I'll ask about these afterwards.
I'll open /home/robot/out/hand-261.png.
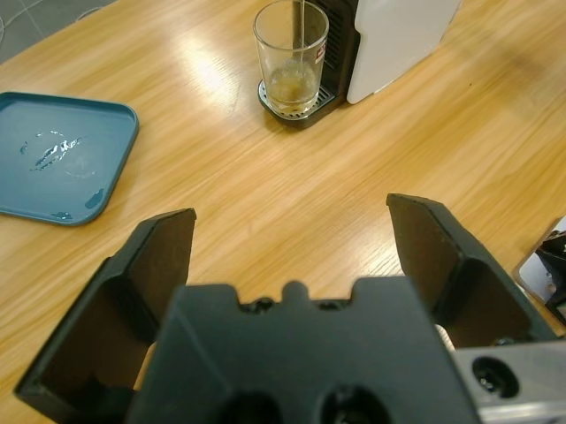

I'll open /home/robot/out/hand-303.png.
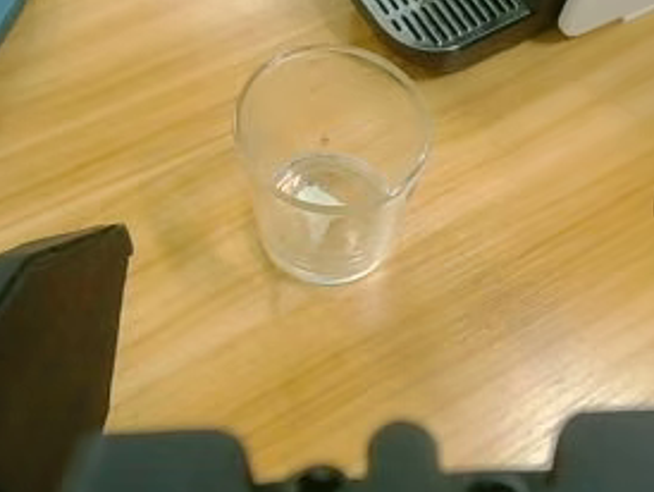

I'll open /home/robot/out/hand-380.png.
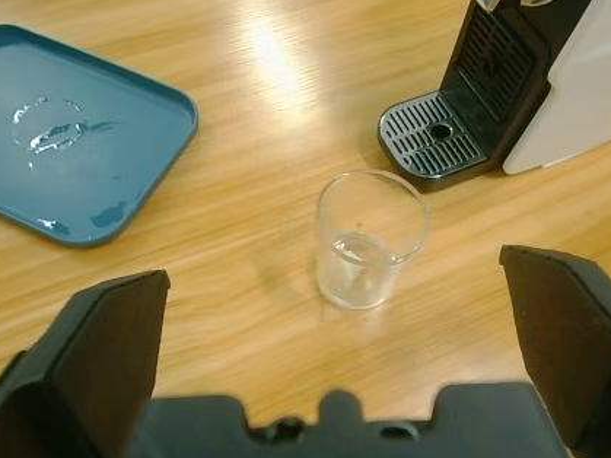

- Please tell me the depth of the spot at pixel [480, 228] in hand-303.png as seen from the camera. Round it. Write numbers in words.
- thirty-four centimetres
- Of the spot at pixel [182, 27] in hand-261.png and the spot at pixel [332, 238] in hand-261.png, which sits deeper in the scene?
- the spot at pixel [182, 27] in hand-261.png
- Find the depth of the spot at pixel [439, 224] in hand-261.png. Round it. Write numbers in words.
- nine centimetres
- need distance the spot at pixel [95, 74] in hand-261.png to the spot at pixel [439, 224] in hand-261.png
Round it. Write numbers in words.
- forty-nine centimetres
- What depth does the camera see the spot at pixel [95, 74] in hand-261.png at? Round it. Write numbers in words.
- thirty-seven centimetres
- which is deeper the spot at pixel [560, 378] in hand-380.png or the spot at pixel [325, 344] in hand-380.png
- the spot at pixel [325, 344] in hand-380.png
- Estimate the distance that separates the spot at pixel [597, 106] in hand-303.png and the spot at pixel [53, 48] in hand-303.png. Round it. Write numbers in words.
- twenty-eight centimetres
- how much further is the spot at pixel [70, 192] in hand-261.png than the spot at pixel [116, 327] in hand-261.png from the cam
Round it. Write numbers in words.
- twenty-four centimetres
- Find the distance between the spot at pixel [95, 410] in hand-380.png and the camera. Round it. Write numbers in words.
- eight centimetres
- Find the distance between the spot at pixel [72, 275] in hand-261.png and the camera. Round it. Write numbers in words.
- twenty-eight centimetres
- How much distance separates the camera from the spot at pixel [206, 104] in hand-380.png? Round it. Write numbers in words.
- forty-three centimetres
